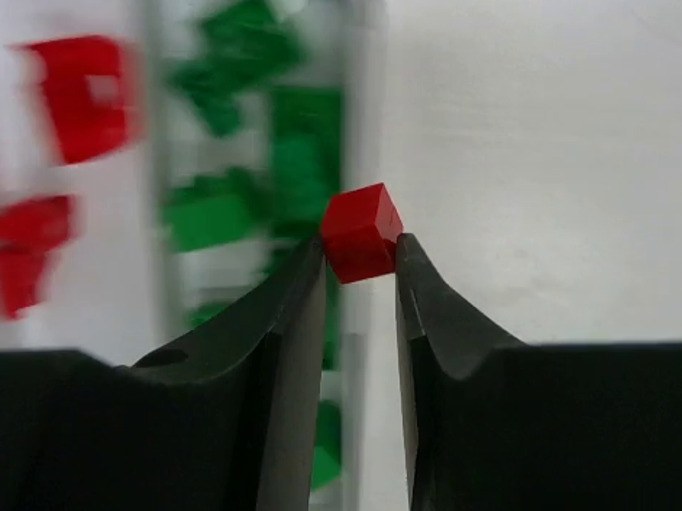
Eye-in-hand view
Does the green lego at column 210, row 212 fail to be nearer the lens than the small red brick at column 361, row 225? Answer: yes
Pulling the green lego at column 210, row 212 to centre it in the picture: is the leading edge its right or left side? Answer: right
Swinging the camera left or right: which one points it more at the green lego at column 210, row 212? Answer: left
